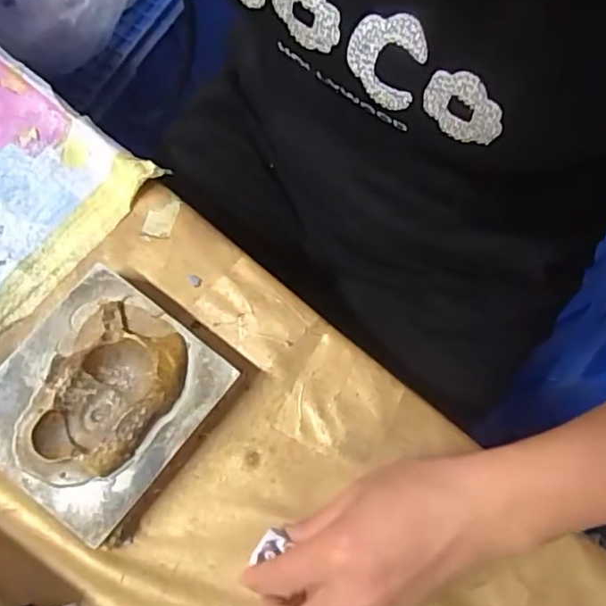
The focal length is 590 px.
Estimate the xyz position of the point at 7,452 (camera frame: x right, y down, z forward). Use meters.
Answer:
(-0.153, 0.078, 0.310)

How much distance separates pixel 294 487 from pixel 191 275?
139 mm

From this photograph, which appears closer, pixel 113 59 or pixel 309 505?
pixel 309 505

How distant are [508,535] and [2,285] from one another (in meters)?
0.308

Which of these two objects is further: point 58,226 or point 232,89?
point 232,89

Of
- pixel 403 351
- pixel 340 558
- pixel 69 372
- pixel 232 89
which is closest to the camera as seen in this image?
pixel 340 558

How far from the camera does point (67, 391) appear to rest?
0.314 m

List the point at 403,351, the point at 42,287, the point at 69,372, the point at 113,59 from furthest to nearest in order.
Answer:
the point at 113,59, the point at 403,351, the point at 42,287, the point at 69,372

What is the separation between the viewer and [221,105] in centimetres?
45.8

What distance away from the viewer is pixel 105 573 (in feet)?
1.032

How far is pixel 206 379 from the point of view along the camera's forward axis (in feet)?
1.049

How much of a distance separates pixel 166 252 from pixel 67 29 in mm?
604

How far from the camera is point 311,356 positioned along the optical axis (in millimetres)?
349

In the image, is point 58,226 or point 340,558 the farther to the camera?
point 58,226

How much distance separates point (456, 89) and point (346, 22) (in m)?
0.051

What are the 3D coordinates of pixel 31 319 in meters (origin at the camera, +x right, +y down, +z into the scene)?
(-0.158, 0.011, 0.352)

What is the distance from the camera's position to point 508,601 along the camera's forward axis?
0.313 meters

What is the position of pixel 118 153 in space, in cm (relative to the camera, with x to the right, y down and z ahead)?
(-11.2, -9.1, 37.2)

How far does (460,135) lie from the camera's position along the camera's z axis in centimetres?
24.3

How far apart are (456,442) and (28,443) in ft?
0.760

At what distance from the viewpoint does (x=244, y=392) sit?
0.342m

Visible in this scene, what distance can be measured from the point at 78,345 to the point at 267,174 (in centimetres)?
19.9

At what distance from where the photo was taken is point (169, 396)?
0.312 m
